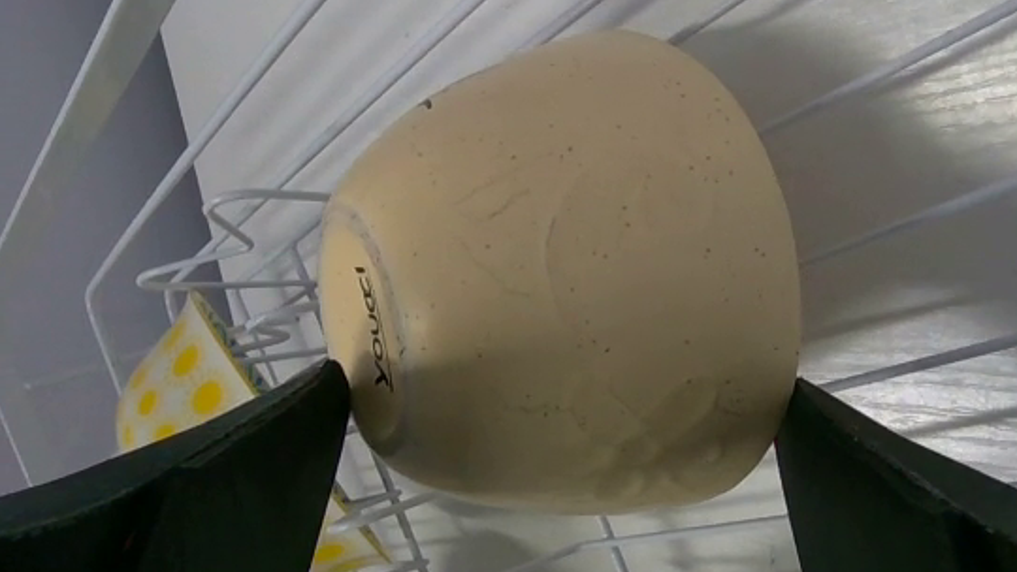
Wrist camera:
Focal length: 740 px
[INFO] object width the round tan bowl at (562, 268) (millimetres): 85
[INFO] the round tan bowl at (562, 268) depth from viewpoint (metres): 0.113
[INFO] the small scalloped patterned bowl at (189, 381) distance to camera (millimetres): 222
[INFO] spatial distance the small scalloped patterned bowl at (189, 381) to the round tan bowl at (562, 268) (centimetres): 16.3
